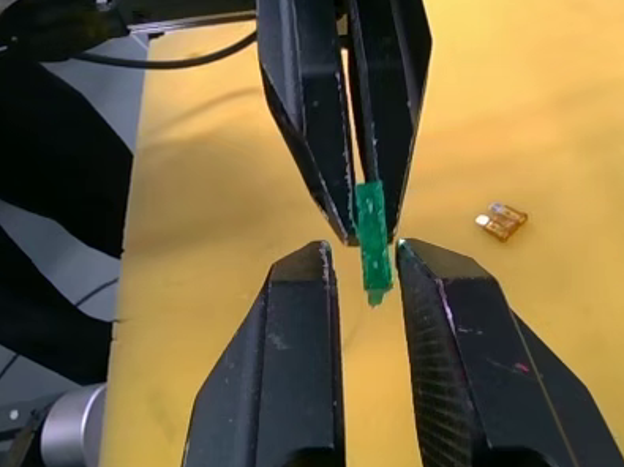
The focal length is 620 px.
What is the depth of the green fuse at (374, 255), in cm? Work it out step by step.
Actual size: about 2.0 cm
Opposite edges: (367, 183), (380, 303)
Size in the image = sqrt((380 - 367)^2 + (303 - 183)^2) = 121 px
Depth = focal length * actual size / size in the image = 620 * 2.0 / 121 = 10.2 cm
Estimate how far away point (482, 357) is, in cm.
6.7
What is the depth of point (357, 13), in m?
0.126
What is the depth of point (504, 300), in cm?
7.5
